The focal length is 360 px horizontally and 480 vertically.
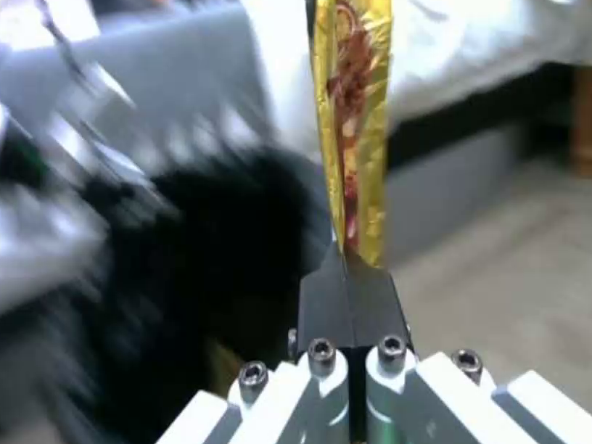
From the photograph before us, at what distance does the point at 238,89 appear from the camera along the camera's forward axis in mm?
678

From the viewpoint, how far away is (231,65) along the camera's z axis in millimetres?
673

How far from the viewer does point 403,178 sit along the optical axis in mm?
921

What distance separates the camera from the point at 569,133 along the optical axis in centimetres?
138.4

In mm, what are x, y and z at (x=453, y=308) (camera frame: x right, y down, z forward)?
(352, 146, 781)

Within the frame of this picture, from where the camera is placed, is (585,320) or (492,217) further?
(492,217)

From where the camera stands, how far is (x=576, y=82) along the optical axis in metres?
1.14

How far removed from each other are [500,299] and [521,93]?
56.9cm

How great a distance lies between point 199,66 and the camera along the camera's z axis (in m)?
0.66

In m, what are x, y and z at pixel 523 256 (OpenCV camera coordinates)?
(0.577, 0.066, 0.873)

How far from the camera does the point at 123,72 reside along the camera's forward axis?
61.8cm

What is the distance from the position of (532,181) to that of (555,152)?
246 mm

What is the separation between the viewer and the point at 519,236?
94.4cm

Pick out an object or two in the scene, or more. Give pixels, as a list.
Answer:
- gold-brown snack wrapper (350, 112)

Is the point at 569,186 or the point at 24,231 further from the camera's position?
the point at 569,186

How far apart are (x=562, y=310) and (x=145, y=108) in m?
0.86

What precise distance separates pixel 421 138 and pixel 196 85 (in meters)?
0.58

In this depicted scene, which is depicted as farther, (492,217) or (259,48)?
(492,217)
